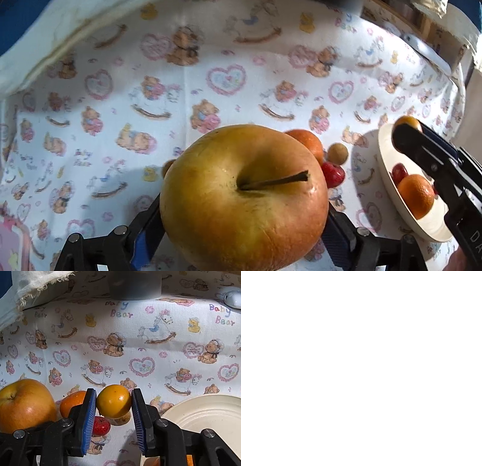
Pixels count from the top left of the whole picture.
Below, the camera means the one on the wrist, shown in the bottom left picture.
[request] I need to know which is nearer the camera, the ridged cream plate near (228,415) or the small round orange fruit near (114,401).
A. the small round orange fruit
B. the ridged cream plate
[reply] A
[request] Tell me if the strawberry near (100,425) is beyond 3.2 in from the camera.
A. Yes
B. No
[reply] A
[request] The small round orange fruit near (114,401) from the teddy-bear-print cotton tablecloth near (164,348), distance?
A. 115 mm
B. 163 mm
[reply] A
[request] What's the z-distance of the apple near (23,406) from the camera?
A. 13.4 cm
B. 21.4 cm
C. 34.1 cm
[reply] A
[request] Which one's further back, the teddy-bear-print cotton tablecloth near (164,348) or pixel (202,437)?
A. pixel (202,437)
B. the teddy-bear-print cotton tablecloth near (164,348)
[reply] B
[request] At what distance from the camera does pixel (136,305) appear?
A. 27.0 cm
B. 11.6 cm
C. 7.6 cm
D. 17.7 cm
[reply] D
